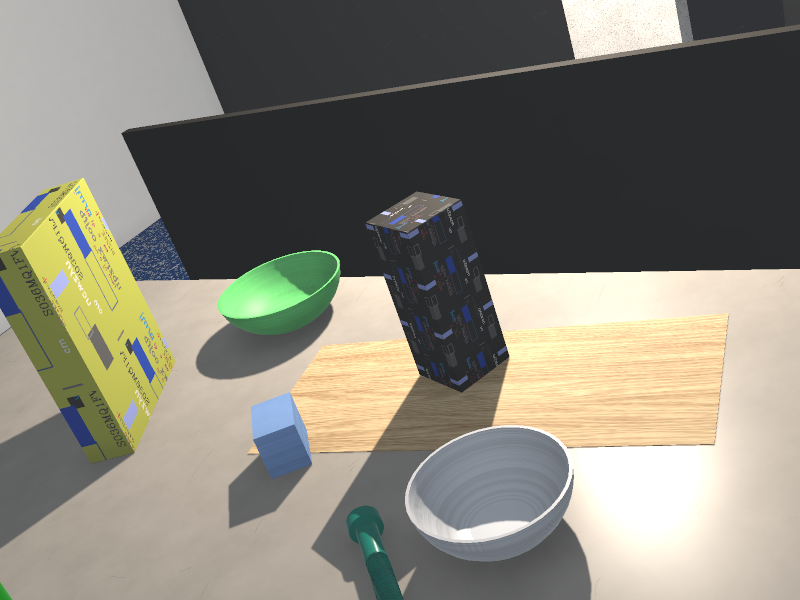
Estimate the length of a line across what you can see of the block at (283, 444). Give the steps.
Real size ≈ 7.9 cm
Endpoints: (267, 400), (293, 470)
Apparent size = sqrt((293 - 267)^2 + (470 - 400)^2) = 75 px
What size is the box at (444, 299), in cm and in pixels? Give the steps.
Real size ≈ 20.4 cm
Endpoints: (407, 197), (475, 382)
Apparent size = sqrt((475 - 407)^2 + (382 - 197)^2) = 197 px
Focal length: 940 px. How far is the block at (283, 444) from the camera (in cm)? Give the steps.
Distance = focal length * real size / apparent size = 940 * 7.9 / 75 = 99.0 cm
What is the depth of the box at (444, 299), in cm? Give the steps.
Distance = focal length * real size / apparent size = 940 * 20.4 / 197 = 97.3 cm
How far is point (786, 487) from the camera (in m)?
0.724
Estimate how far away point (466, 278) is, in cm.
94.5
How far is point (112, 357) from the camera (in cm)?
108.3
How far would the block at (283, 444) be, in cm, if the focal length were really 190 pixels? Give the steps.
Distance = focal length * real size / apparent size = 190 * 7.9 / 75 = 20.0 cm
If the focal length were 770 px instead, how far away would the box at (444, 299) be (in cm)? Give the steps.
Distance = focal length * real size / apparent size = 770 * 20.4 / 197 = 79.7 cm
